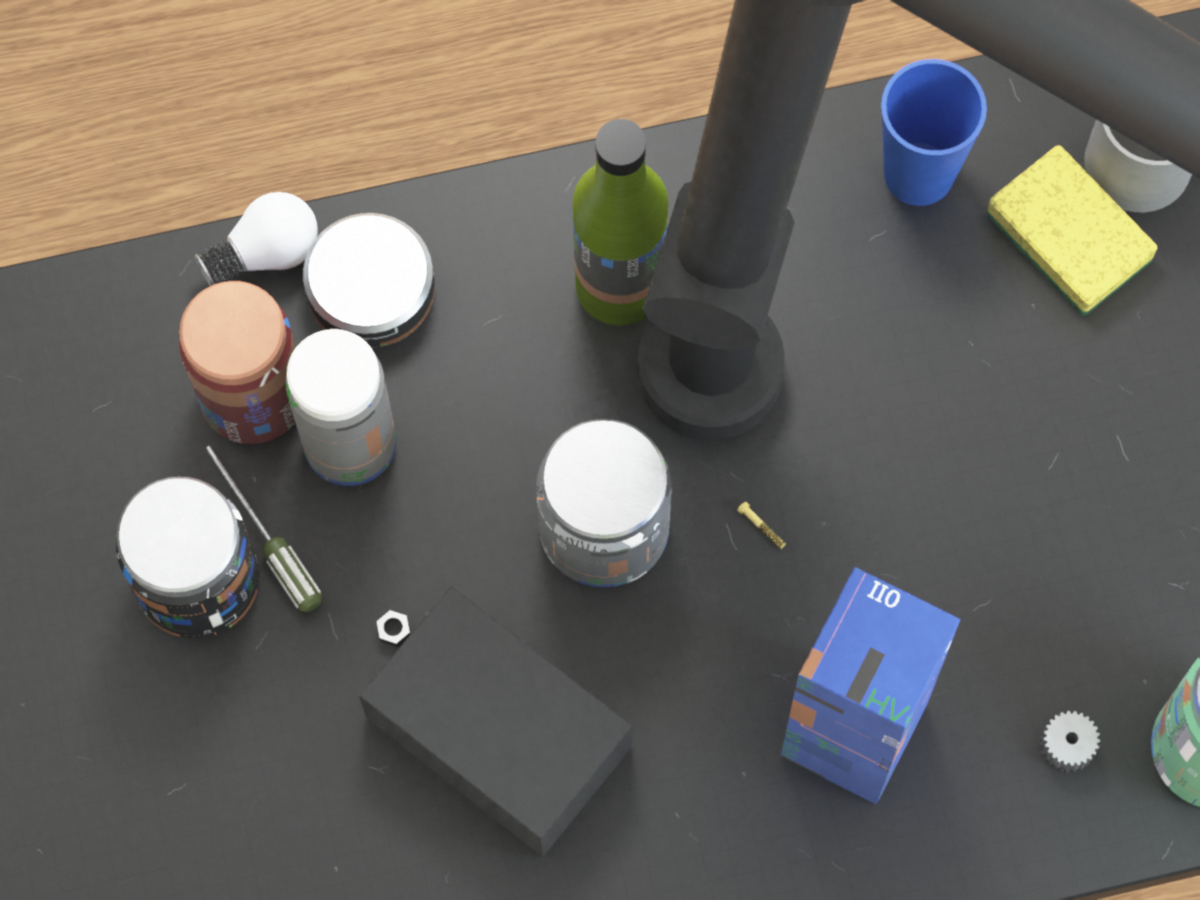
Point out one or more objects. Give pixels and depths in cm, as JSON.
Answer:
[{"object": "gear", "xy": [1073, 732], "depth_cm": 199.0}, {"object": "screwdriver", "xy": [281, 558], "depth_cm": 203.1}]

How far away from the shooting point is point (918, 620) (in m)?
1.818

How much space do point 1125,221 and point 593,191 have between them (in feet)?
1.256

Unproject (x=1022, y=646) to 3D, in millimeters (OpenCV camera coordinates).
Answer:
(271, 126, 2028)

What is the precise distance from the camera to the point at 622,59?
3174 mm

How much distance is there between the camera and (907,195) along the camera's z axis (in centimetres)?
210.9

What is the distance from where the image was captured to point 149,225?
3120 mm

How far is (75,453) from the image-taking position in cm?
207.2

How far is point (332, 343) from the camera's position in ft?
6.378

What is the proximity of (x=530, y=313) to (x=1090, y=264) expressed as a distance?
1.218 ft

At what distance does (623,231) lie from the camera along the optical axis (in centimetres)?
195.6

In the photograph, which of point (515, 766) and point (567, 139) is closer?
point (515, 766)

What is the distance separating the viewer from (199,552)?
1941mm

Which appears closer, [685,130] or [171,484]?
[171,484]

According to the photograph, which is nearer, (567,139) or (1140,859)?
(1140,859)

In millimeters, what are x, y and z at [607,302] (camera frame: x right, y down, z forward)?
(5, -96, 2062)

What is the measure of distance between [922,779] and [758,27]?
25.04 inches

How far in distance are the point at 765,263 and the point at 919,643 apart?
0.241 metres
